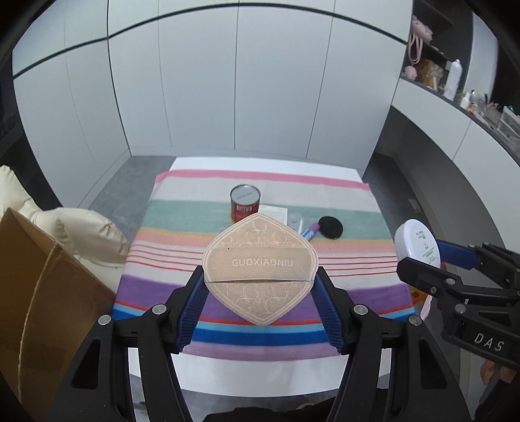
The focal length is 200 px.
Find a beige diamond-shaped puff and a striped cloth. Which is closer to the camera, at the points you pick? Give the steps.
Beige diamond-shaped puff: at (260, 267), depth ≈ 11.2 cm
Striped cloth: at (188, 207), depth ≈ 41.1 cm
Comparison: 11.2 < 41.1
Closer: beige diamond-shaped puff
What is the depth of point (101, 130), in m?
0.937
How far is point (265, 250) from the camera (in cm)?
11.7
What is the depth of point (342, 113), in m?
0.964
